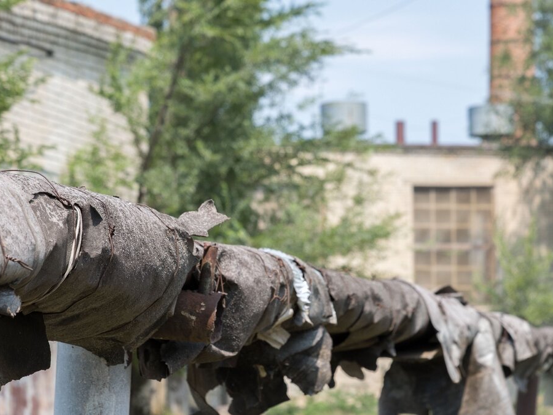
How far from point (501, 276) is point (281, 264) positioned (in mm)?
16105

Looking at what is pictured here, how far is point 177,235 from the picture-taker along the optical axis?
318cm

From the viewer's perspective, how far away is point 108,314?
2979 mm

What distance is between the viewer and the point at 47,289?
2.59 metres

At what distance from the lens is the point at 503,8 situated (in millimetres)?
21740

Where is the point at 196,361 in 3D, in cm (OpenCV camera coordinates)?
(-32, 62, 393)

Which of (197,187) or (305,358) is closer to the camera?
(305,358)

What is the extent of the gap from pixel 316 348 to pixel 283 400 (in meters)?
0.61

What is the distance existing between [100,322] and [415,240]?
1698 centimetres

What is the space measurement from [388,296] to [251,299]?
1855mm

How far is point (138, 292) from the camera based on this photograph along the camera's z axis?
2.96 metres

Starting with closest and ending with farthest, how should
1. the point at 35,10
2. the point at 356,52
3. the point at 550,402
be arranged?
1. the point at 35,10
2. the point at 356,52
3. the point at 550,402

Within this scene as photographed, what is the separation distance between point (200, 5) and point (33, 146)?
9.32 ft

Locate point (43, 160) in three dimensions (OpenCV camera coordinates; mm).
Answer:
(-2571, -523, 10703)

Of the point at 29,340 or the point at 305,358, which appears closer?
the point at 29,340

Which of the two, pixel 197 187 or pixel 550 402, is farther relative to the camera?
pixel 550 402

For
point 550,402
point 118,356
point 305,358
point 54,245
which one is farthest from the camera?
point 550,402

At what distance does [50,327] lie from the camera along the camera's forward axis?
298cm

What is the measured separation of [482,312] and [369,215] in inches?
245

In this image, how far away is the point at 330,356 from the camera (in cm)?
453

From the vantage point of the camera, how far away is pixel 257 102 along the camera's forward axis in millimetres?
12365

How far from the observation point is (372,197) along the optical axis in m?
13.3

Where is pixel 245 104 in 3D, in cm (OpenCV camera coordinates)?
(-39, -130, 1225)
